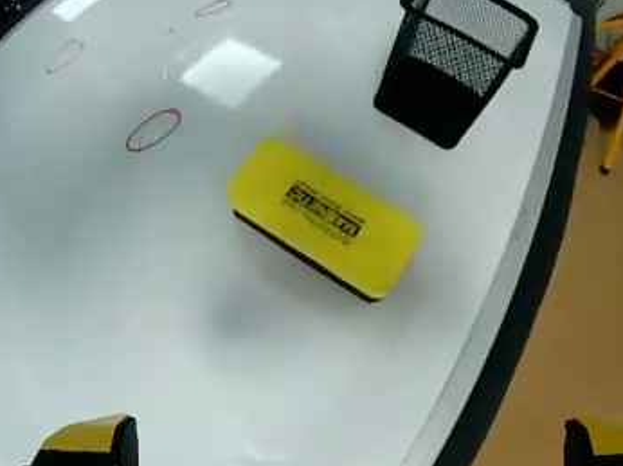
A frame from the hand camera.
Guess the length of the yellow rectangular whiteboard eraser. 11.0 centimeters
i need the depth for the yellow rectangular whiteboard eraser 20.7 centimeters
